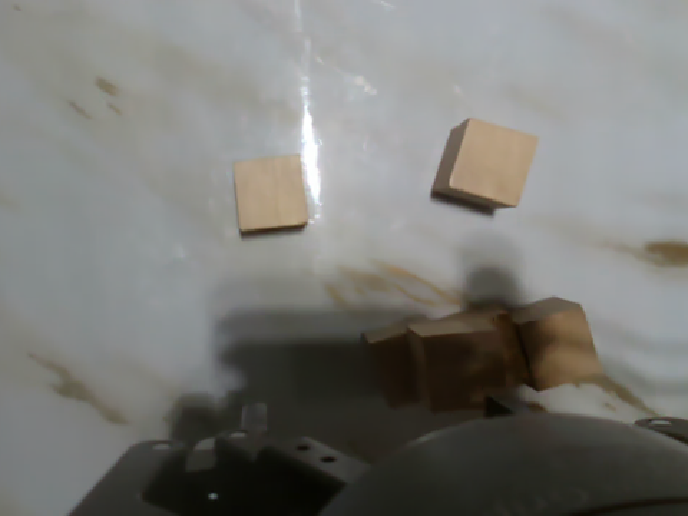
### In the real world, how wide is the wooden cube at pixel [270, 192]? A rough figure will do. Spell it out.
Three centimetres

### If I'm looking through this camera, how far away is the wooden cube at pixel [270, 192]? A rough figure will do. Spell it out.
Twenty-seven centimetres

